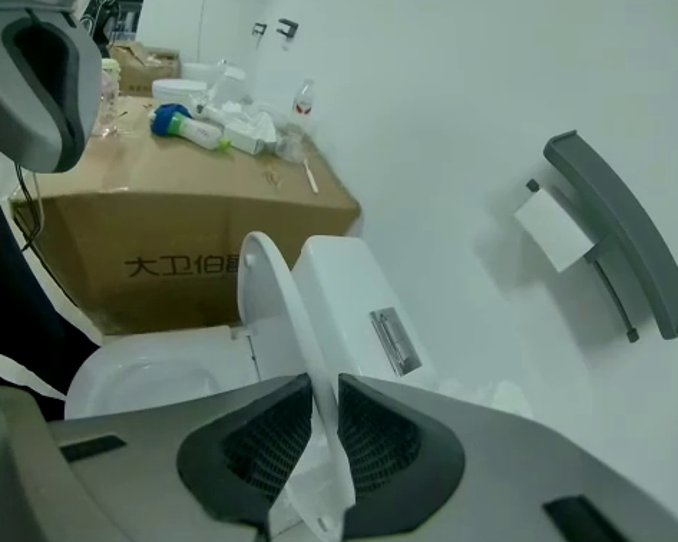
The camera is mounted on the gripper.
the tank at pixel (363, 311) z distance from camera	27 centimetres.
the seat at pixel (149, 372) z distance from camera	32 centimetres.
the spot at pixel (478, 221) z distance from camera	36 centimetres.
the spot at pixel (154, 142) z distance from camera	38 centimetres.
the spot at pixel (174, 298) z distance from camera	56 centimetres.
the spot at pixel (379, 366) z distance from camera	23 centimetres.
